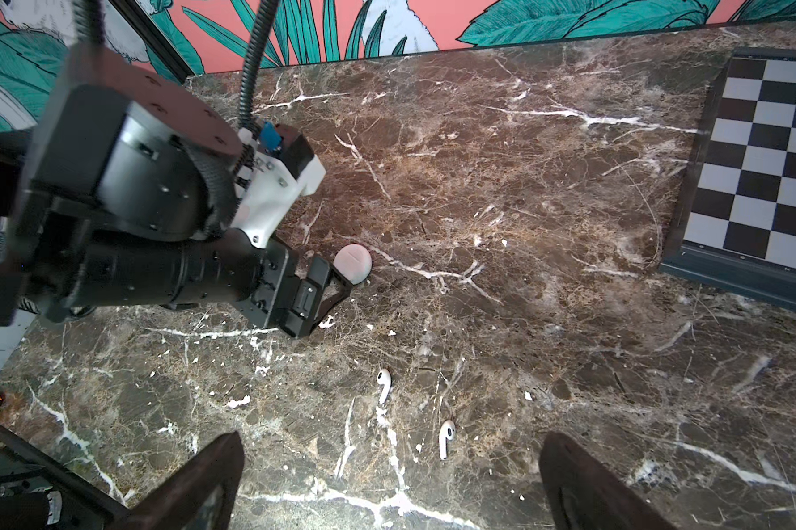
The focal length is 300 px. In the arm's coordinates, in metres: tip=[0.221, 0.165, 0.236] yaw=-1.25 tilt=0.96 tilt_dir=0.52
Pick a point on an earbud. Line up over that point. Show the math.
Earbud: at (447, 429)
Spot straight below the gripper: (449, 441)
Gap right in the image ≈ 0.000 m
Gap up in the image ≈ 0.009 m
Image right, in the arm's axes = (cos(yaw), sin(yaw)) = (cos(-1.25), sin(-1.25)) = (0.315, -0.949)
Image up, in the arm's axes = (-sin(yaw), cos(yaw)) = (0.949, 0.315)
Move = gap right × image right + gap up × image up = 0.000 × (0.315, -0.949) + 0.009 × (0.949, 0.315) = (0.009, 0.003) m
New position = tip + move = (0.221, 0.165) + (0.009, 0.003) = (0.230, 0.168) m
Distance to move = √(0.009² + 0.003²) = 0.009 m
Already lined up (within 0.02 m)? 0.009 < 0.02, so yes
